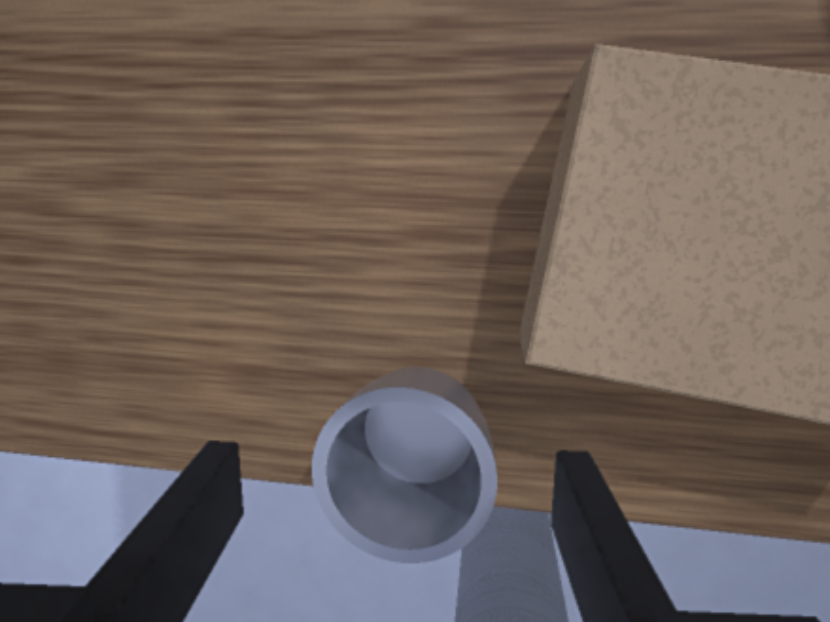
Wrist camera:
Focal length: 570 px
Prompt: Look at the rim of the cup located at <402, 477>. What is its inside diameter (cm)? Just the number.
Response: 3.8

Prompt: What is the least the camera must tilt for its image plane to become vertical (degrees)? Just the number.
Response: 78

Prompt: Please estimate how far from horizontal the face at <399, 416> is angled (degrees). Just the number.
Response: 0

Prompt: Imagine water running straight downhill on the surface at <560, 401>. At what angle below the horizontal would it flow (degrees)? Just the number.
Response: 0

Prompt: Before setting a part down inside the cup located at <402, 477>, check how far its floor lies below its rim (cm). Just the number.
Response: 3.0

